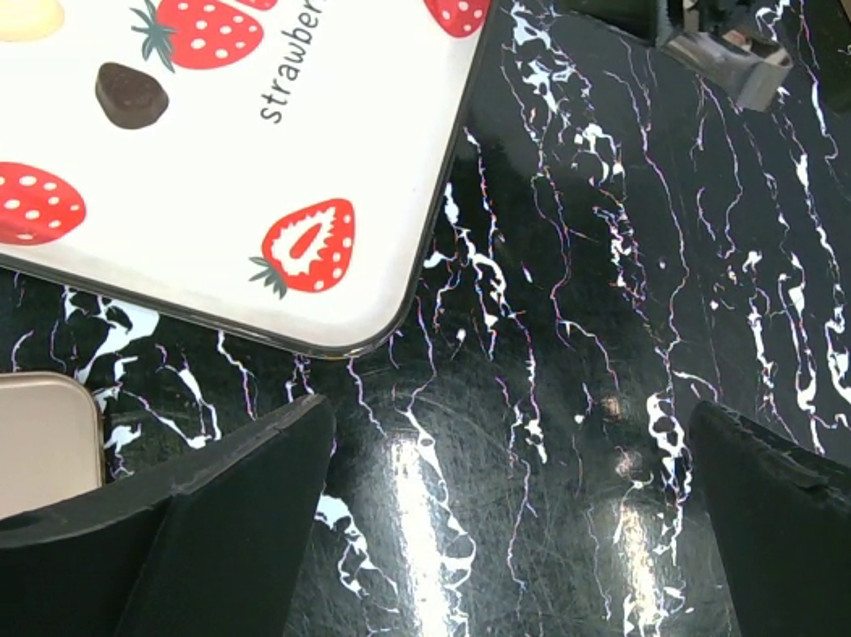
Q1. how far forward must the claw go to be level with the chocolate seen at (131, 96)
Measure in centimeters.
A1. 22.4 cm

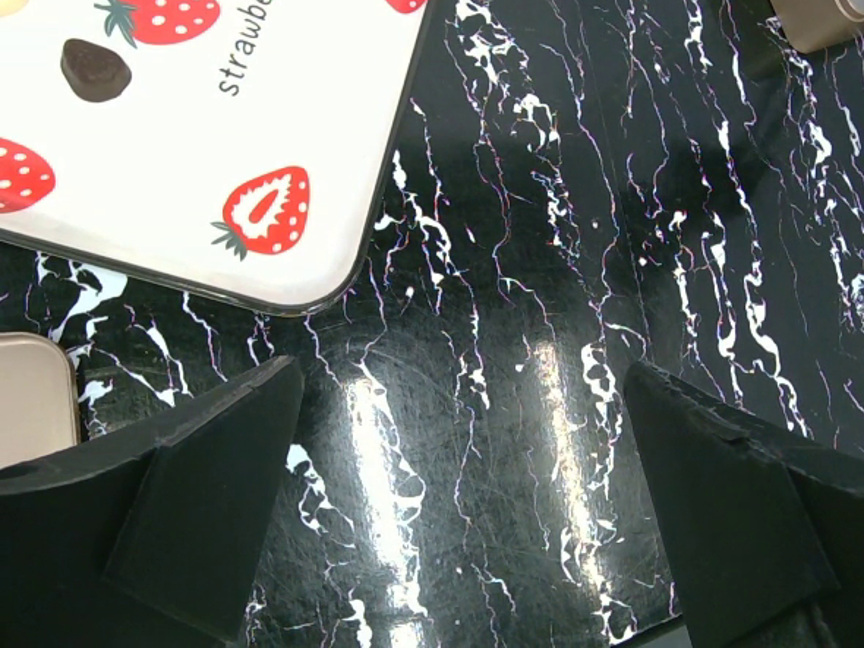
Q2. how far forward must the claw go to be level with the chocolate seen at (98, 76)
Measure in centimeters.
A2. 21.5 cm

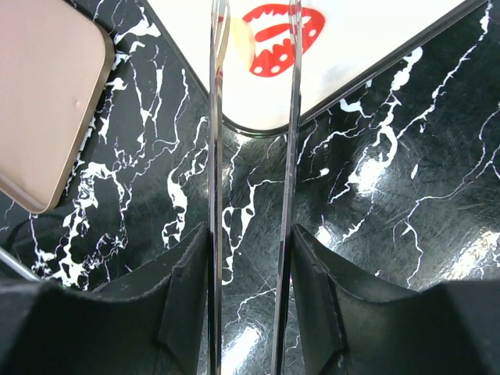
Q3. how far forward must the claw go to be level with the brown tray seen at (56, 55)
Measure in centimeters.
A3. 16.6 cm

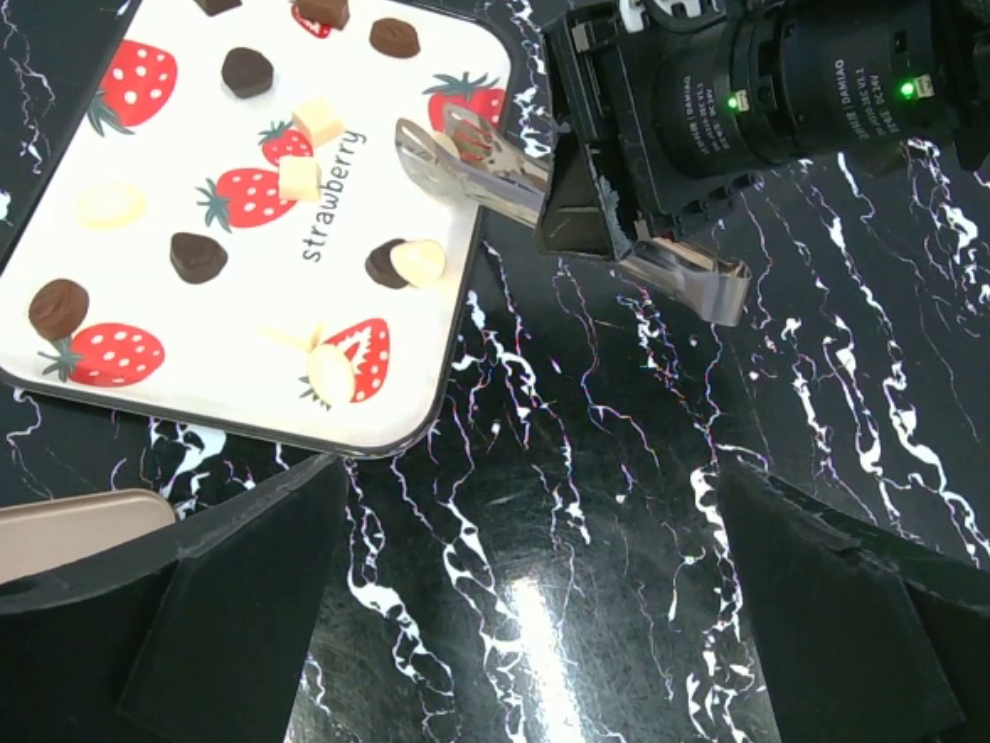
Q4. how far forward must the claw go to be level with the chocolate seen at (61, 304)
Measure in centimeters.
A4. 19.9 cm

